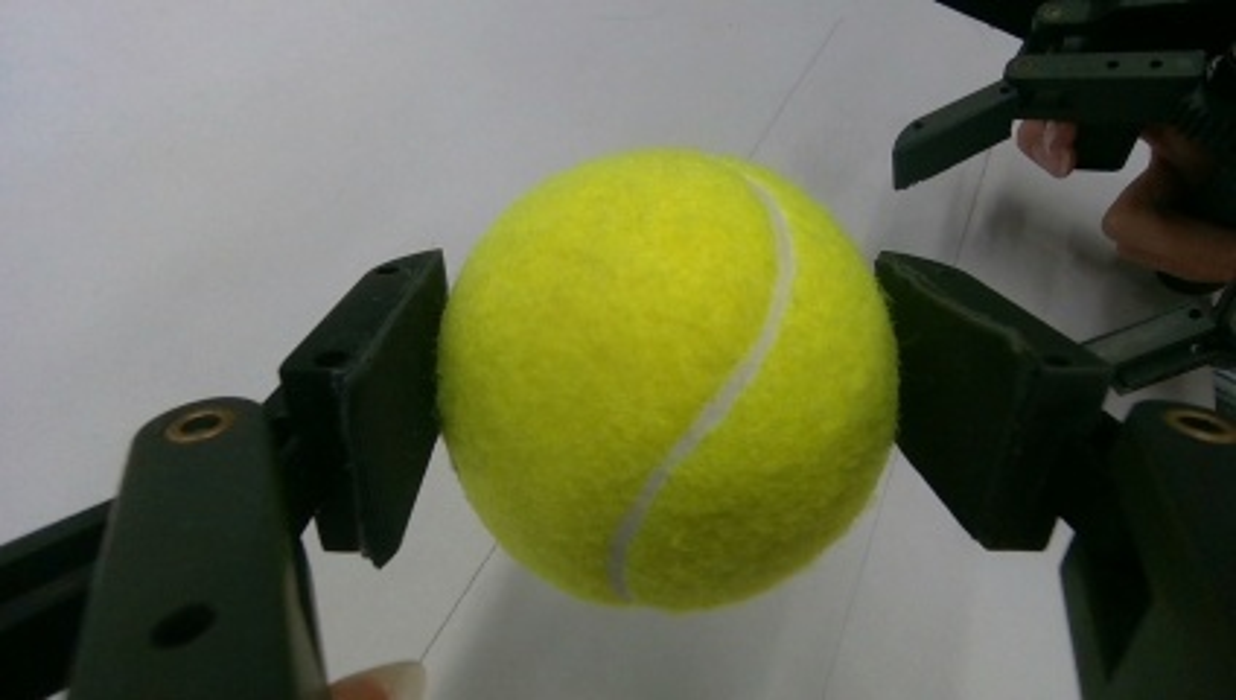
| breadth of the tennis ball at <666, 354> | 6 centimeters |
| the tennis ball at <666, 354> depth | 7 centimeters |
